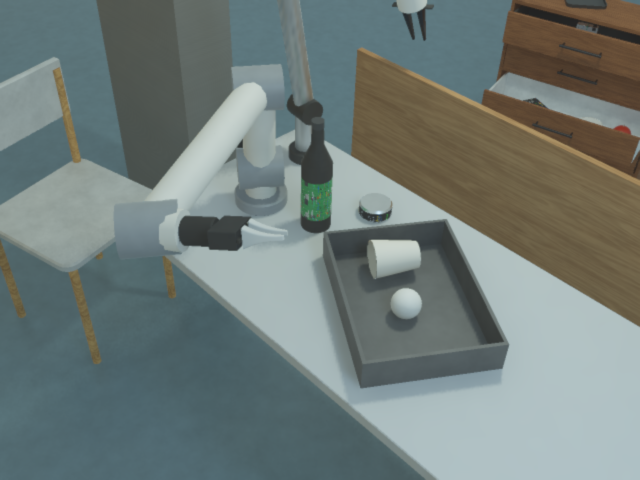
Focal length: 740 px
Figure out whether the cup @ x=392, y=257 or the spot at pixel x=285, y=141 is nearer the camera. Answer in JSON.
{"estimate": "cup @ x=392, y=257"}

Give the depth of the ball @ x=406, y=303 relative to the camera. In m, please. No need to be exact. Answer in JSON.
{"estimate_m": 1.6}

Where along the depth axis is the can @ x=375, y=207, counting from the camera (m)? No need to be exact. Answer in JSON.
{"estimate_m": 1.9}

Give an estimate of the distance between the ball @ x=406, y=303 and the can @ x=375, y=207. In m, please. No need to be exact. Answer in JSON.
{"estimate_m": 0.4}

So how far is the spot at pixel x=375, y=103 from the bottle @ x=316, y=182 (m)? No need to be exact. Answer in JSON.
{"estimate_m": 0.6}

